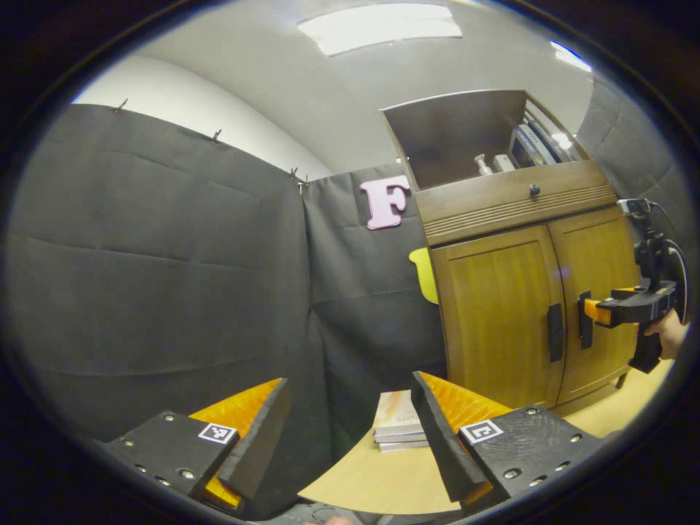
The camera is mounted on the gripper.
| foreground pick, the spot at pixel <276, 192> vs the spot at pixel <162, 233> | The spot at pixel <162, 233>. |
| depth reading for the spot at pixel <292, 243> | 89.9 cm. |
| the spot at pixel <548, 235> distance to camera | 30.0 cm. |
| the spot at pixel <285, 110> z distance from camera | 122.9 cm. |
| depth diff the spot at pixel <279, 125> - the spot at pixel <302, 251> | 45.3 cm. |
